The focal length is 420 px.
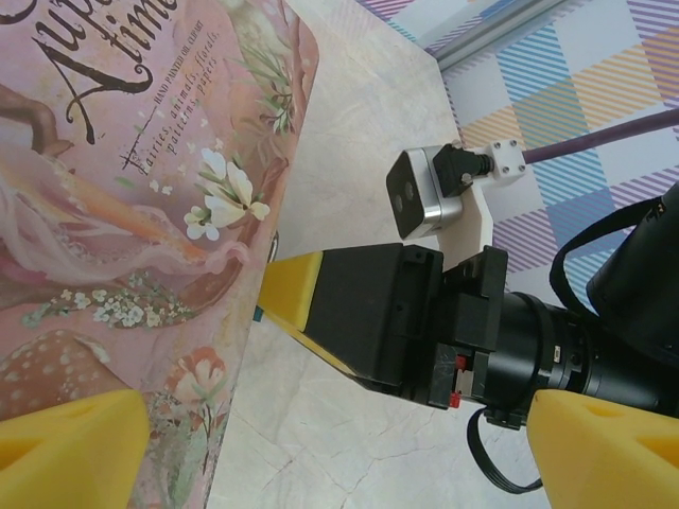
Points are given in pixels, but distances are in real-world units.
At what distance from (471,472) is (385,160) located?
0.32 meters

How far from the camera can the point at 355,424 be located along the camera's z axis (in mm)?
296

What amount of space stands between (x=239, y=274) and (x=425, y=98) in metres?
0.52

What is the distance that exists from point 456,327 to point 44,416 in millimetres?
129

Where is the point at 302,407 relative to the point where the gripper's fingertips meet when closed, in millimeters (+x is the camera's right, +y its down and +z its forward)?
(-20, 61, 170)

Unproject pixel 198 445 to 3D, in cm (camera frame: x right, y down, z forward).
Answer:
(-3.9, 5.5, 12.0)

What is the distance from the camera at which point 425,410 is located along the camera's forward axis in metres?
0.37

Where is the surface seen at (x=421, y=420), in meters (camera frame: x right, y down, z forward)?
(0.077, 0.144, 0.362)

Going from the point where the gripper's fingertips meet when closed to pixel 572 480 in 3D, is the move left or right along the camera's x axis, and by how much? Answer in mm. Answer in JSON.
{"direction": "right", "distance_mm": 44}

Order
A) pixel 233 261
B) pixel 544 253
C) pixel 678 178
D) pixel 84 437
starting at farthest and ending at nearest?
pixel 544 253
pixel 678 178
pixel 233 261
pixel 84 437

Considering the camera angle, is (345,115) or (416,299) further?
(345,115)

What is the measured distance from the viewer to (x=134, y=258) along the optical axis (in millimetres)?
116

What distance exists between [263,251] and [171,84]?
66 mm

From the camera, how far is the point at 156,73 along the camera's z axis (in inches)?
5.43

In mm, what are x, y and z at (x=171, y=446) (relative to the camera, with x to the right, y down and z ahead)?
(-44, 52, 113)

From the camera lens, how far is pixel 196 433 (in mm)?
120

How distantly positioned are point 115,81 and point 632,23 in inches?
27.80

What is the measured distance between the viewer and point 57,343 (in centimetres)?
9.8

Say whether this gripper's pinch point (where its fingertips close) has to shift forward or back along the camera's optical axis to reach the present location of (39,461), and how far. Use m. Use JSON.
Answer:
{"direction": "back", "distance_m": 0.031}

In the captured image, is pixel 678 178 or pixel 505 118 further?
pixel 505 118

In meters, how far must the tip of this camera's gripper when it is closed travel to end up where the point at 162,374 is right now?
0.05

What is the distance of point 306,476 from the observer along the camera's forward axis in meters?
0.25

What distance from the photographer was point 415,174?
0.703 feet

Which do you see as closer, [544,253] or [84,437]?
[84,437]

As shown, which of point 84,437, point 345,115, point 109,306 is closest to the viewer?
point 84,437

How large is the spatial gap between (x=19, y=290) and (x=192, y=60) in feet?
0.33

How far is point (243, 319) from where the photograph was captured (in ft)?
0.46
